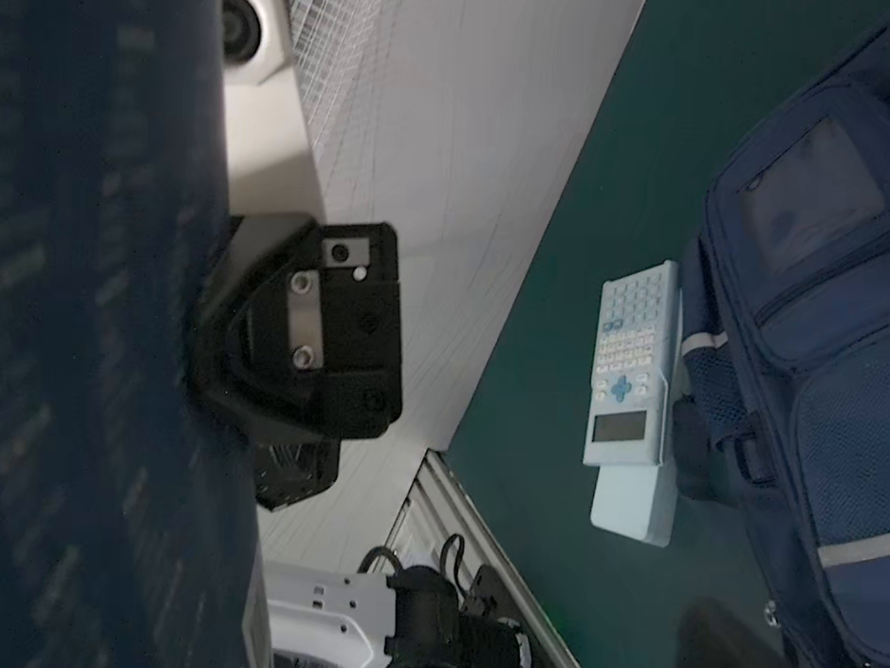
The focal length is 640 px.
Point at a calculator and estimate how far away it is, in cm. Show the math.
Location: (633, 353)
Edge pixels: (624, 464), (639, 273)
Apparent span = √((639 - 624)² + (464 - 273)²) = 192 px
Actual span ≈ 15.5 cm
Distance = focal length · actual span / apparent span = 640 · 15.5 / 192 = 51.7 cm
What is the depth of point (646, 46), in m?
0.761
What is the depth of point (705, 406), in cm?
47.8
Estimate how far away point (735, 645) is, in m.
0.084
